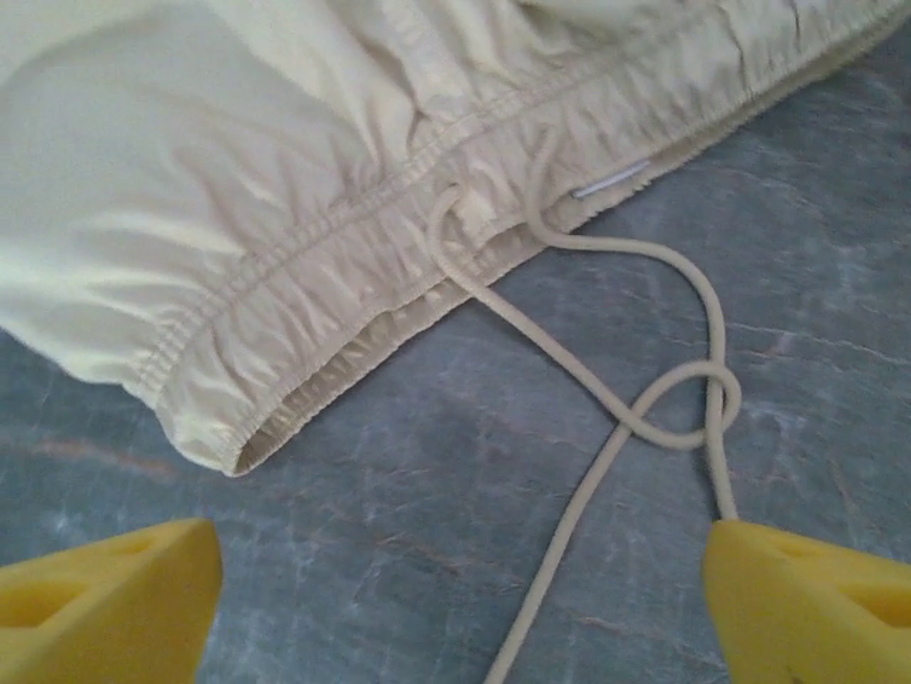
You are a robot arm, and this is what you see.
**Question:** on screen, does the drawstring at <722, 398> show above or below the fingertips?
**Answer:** above

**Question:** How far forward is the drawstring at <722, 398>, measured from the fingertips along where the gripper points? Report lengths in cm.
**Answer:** 10.9

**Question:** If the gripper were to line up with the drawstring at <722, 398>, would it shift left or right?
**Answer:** right

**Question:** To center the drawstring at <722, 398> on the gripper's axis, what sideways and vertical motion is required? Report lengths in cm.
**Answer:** right by 9.8, down by 3.9

